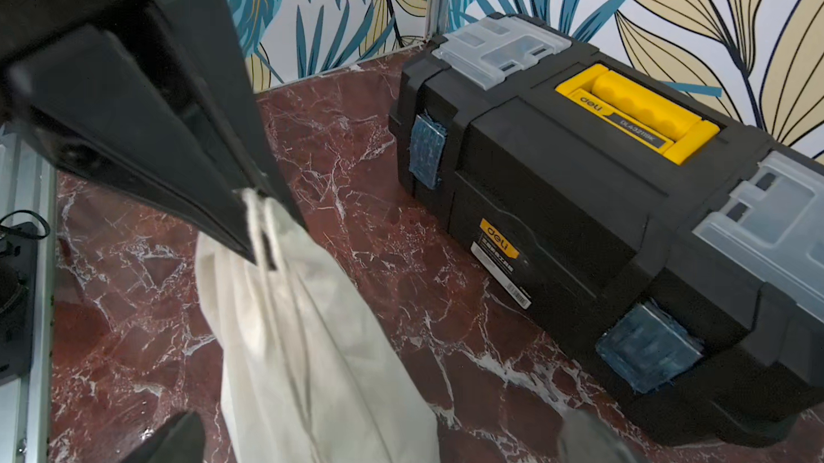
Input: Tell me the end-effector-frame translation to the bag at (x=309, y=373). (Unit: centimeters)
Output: left 2.8 cm / down 2.4 cm / forward 3.9 cm
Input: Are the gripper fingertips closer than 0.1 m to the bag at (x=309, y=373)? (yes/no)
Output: yes
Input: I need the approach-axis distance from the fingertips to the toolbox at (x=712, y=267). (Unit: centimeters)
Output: 14.6 cm
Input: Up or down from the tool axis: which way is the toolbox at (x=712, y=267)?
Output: down
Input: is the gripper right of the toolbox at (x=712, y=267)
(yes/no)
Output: no
